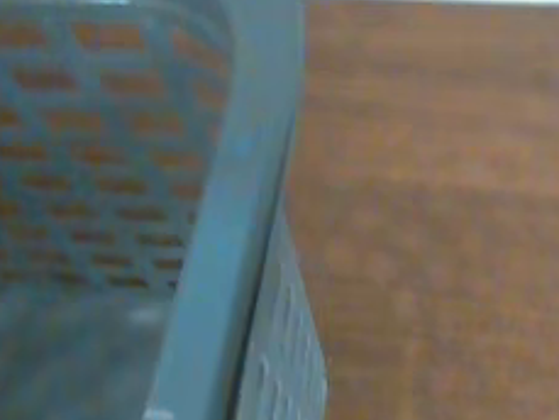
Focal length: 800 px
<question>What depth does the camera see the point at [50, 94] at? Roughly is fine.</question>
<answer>about 35 cm</answer>
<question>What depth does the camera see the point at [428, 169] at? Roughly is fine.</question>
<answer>about 51 cm</answer>
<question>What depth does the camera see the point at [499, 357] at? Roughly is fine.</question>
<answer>about 44 cm</answer>
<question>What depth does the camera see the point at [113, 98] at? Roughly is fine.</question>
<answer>about 34 cm</answer>
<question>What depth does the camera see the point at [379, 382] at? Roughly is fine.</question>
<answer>about 45 cm</answer>
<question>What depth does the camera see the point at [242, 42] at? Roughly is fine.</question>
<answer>about 23 cm</answer>
